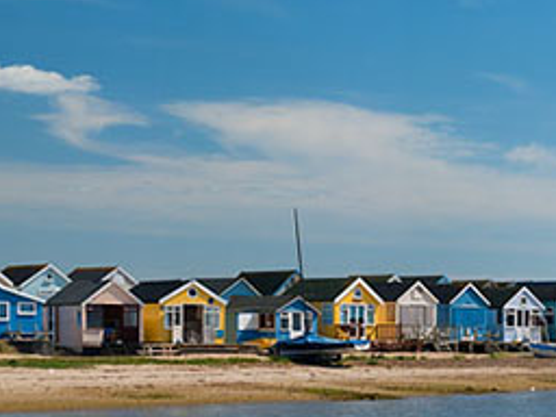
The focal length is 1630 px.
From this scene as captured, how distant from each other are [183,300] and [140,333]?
111 inches

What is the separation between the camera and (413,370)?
67.0 metres

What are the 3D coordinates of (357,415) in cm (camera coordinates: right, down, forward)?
(234, 615, 4869)

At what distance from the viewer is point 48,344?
72.0m

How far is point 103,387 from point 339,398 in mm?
7725

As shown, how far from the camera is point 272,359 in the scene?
2694 inches

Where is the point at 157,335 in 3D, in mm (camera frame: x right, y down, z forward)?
(-5330, 5739, 75869)

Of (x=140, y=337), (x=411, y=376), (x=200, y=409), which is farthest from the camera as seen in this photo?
(x=140, y=337)

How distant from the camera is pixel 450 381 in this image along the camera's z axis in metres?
62.5

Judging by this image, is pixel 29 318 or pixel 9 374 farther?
pixel 29 318

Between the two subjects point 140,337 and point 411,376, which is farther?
point 140,337

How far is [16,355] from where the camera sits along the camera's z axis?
67981mm

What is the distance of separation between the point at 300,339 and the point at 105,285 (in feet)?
30.9

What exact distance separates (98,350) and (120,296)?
2734 millimetres

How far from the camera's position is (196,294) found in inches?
3054

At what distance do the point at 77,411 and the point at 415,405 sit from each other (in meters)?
11.1

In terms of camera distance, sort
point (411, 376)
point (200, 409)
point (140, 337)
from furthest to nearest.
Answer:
point (140, 337), point (411, 376), point (200, 409)

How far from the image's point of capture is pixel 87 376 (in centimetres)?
5716

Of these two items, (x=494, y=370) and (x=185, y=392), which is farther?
(x=494, y=370)

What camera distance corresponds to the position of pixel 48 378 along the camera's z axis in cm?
5573

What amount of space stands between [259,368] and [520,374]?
11.1m

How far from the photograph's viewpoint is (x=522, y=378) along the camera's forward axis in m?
65.1

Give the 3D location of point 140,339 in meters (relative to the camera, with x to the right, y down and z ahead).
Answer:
(-6.02, 5.85, 74.98)
